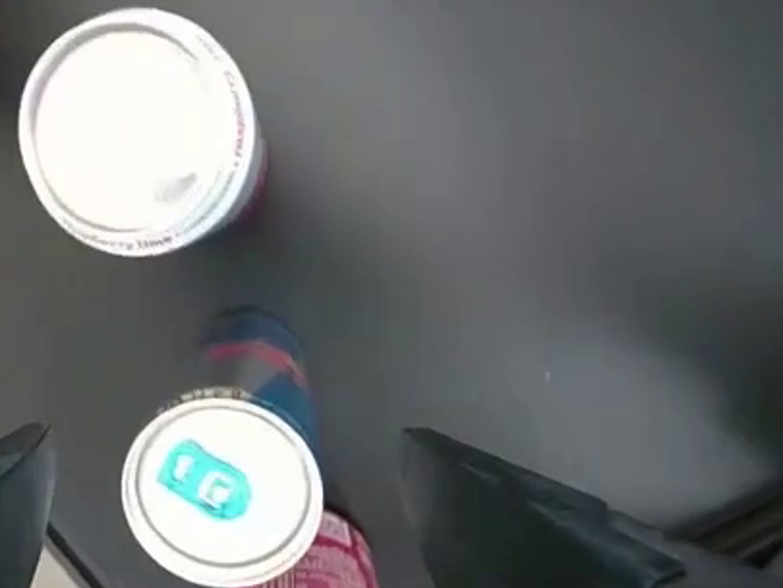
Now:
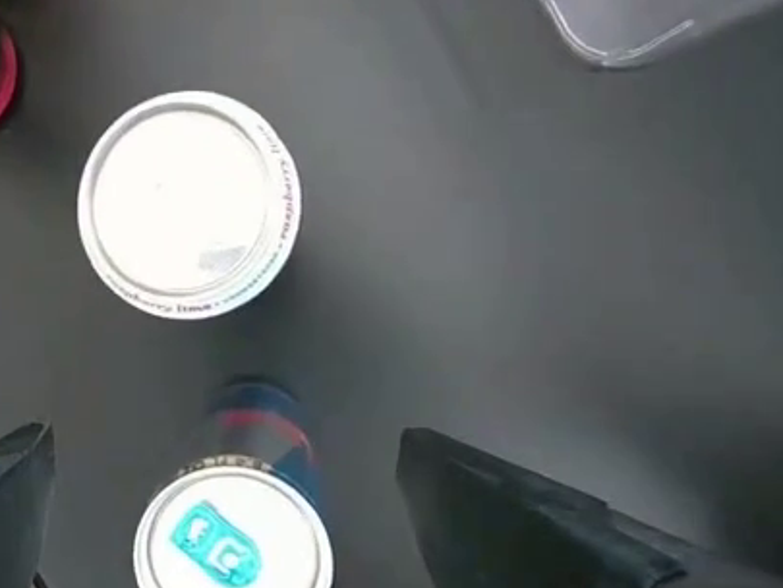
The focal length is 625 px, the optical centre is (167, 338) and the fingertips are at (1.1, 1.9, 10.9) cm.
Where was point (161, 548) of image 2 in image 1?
[149, 488]
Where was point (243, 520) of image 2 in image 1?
[229, 452]
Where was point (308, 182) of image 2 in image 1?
[267, 98]
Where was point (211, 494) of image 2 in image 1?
[194, 430]
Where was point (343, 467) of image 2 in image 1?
[340, 388]
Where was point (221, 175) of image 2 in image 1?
[164, 96]
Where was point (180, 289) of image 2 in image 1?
[138, 224]
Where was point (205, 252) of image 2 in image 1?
[161, 183]
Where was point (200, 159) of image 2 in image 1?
[141, 82]
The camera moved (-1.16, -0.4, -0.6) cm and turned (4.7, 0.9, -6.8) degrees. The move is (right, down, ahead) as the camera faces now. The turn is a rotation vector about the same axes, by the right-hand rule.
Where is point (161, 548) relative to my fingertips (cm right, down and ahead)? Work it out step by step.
In image 1: (149, 488)
Lens distortion: small
Without the rotation = (149, 488) rotated by (-4.7, -0.9, 6.8) degrees = (117, 540)
Parallax in x = 117 - 161 = -44 px
Pixels from centre = 117 - 167 = -50 px
Depth = (focal length * move right - pixels from centre * move ahead) / parallax = (625 * (-1.16) - (-50) * (-0.6)) / (-44) = (-725 - 30) / (-44) = -755 / (-44) = 17.2 cm
Right of the camera = (x - centre x) * depth / focal length = (161 - 167) * 17.2 / 625 = -0.2 cm
Down from the camera = (y - centre y) * depth / focal length = (548 - 338) * 17.2 / 625 = 5.8 cm
Offset = (right, down, depth) - fingertips = (-0.2, 5.8, 17.2) - (1.1, 1.9, 10.9) = (-1.3, 3.9, 6.3) cm
Is that point where the fingertips would close? no
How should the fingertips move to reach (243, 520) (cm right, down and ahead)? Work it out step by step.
In image 1: (229, 452)
Lens distortion: small
Without the rotation = (229, 452) rotated by (-4.7, -0.9, 6.8) degrees = (203, 512)
Parallax in x = 203 - 243 = -40 px
Pixels from centre = 203 - 167 = 36 px
Depth = (focal length * move right - pixels from centre * move ahead) / parallax = (625 * (-1.16) - 36 * (-0.6)) / (-40) = (-725 - (-21.6)) / (-40) = -703.4 / (-40) = 17.6 cm
Right of the camera = (x - centre x) * depth / focal length = (243 - 167) * 17.6 / 625 = 2.1 cm
Down from the camera = (y - centre y) * depth / focal length = (520 - 338) * 17.6 / 625 = 5.1 cm
Offset = (right, down, depth) - fingertips = (2.1, 5.1, 17.6) - (1.1, 1.9, 10.9) = (1.0, 3.2, 6.7) cm
Is that point where the fingertips would close? no
